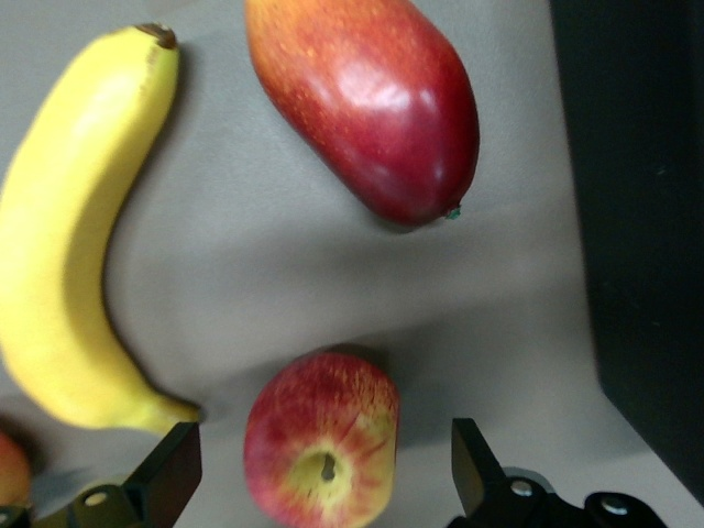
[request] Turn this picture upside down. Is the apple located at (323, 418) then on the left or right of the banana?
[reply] left
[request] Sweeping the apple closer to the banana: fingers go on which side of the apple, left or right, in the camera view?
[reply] right
